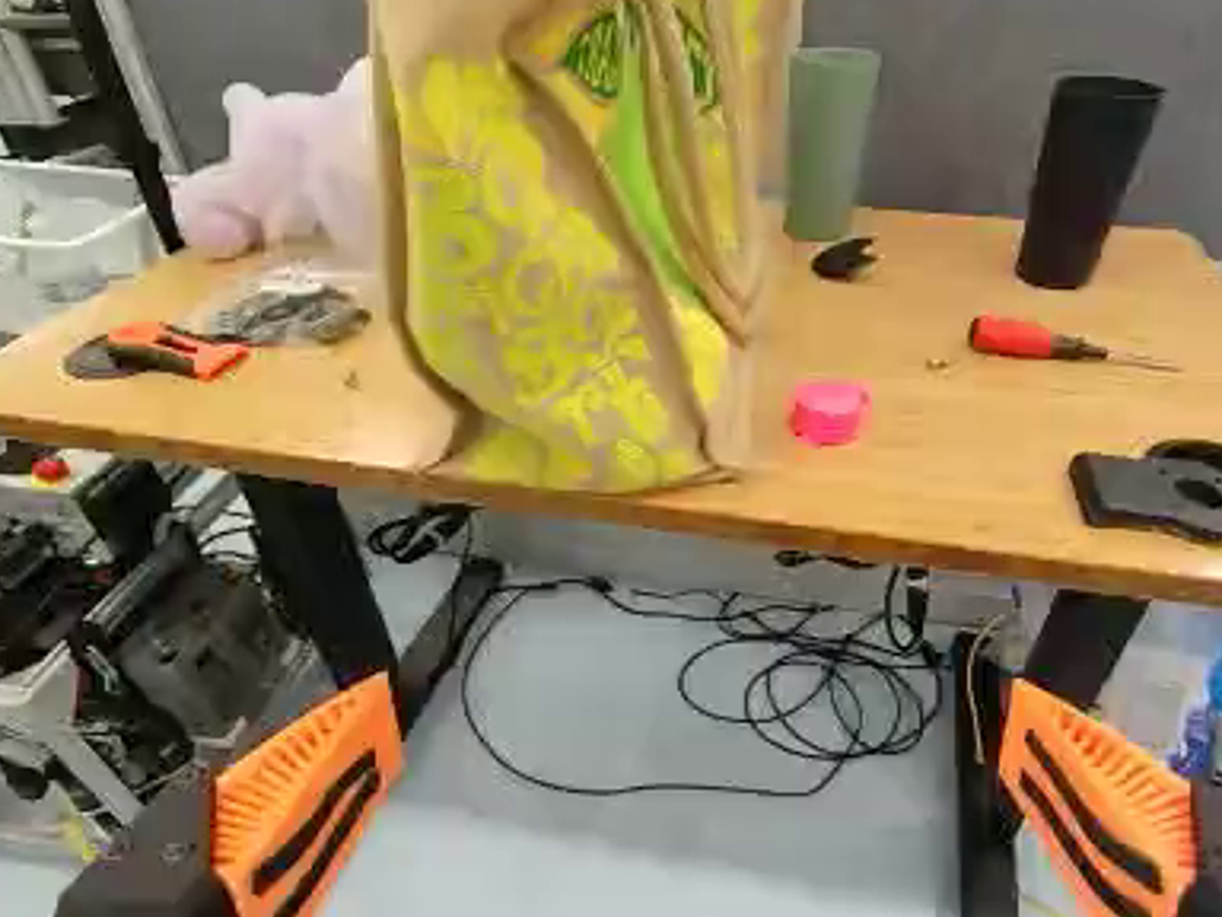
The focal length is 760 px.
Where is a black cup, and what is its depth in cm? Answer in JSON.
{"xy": [1102, 116], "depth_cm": 62.8}
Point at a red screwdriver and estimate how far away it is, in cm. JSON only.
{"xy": [997, 335], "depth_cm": 63.2}
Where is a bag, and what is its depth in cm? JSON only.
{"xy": [558, 81], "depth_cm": 35.1}
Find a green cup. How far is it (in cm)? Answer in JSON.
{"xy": [835, 81], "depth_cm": 71.7}
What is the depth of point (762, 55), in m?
0.649
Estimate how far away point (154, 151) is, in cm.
79.4
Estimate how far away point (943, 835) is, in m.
0.985
